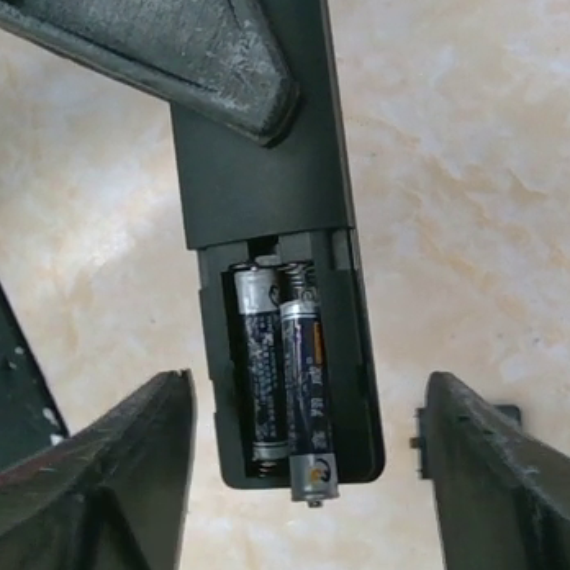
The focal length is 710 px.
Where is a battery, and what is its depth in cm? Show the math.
Location: (302, 331)
Opposite edges: (301, 300), (316, 506)
Apparent size = sqrt((316 - 301)^2 + (506 - 300)^2) = 207 px
Actual size ≈ 4.3 cm
Distance = focal length * actual size / apparent size = 710 * 4.3 / 207 = 14.7 cm
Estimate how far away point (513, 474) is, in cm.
9.0
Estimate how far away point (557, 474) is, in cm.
9.1
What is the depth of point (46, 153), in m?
0.463
